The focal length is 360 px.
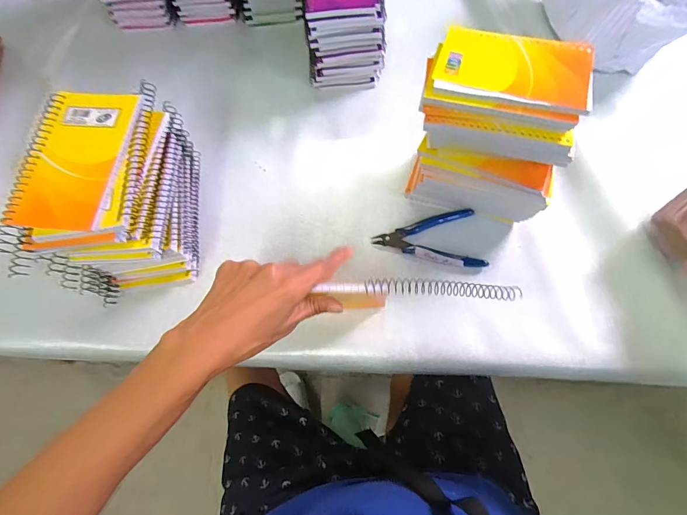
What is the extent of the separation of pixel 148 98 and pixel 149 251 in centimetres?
13.9

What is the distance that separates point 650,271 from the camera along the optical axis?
0.38 metres

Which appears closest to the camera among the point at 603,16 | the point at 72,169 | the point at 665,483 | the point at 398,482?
the point at 72,169

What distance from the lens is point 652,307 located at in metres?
0.37

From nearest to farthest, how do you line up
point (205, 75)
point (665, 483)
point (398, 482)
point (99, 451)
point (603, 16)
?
point (99, 451) → point (398, 482) → point (603, 16) → point (205, 75) → point (665, 483)

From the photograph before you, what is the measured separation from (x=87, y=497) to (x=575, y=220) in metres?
0.51

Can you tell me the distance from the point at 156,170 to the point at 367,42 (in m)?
0.31

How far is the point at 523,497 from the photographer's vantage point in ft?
1.46

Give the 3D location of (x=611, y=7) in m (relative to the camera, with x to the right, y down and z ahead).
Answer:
(0.325, -0.304, 0.434)

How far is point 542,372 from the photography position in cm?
35.1

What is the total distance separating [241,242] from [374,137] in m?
0.22

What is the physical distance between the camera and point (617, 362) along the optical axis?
0.35 metres

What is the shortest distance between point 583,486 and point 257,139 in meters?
1.29

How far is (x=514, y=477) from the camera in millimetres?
450

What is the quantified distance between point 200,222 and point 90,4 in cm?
53.0

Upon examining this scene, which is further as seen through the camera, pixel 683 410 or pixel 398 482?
pixel 683 410

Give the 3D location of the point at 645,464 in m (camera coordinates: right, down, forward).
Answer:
(0.881, 0.603, 1.042)

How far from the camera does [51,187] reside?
29.5 cm

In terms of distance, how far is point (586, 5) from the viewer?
470mm

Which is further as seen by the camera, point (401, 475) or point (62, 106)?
point (401, 475)

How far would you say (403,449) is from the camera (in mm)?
460

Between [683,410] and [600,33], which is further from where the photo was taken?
[683,410]

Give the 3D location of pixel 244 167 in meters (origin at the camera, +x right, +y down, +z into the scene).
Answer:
(-0.129, -0.117, 0.467)
